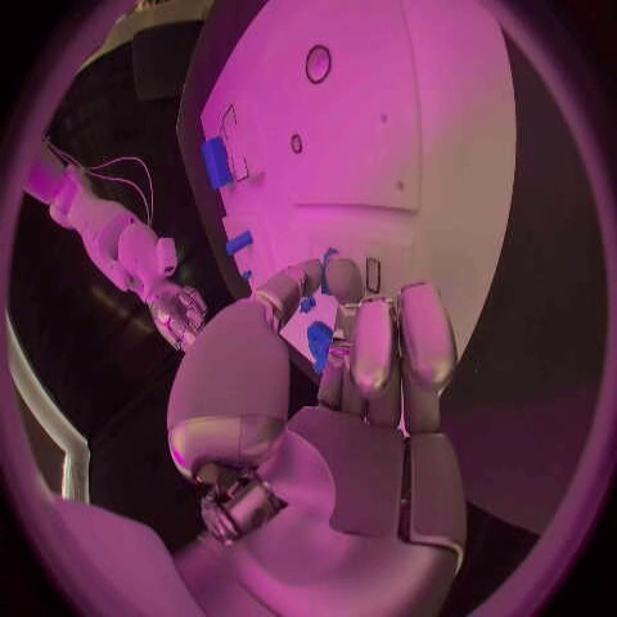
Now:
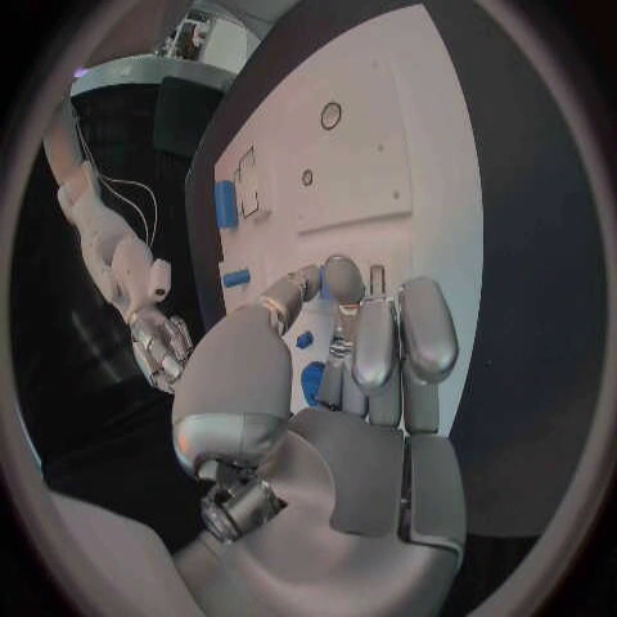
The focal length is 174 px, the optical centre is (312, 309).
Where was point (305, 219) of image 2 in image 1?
[298, 191]
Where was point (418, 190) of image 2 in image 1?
[429, 185]
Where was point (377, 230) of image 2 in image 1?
[377, 220]
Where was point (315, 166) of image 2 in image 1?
[304, 131]
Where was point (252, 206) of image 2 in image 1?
[242, 172]
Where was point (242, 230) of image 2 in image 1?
[239, 189]
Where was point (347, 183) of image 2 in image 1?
[342, 158]
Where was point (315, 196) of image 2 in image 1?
[307, 166]
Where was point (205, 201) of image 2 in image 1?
[198, 154]
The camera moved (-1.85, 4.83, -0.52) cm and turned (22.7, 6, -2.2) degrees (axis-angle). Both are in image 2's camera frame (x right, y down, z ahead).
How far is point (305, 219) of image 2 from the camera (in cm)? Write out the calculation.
In image 1: (298, 191)
Lens distortion: too large to triangulate
Estimated depth ~ 16.3 cm
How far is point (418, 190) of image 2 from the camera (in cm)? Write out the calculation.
In image 1: (429, 185)
Lens distortion: too large to triangulate
Estimated depth ~ 9.8 cm
